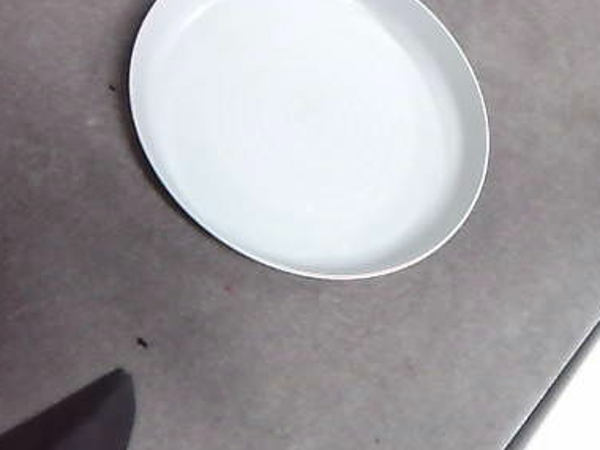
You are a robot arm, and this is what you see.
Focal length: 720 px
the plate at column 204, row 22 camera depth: 366 mm
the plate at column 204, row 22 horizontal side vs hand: left
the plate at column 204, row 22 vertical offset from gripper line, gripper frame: 33 mm up
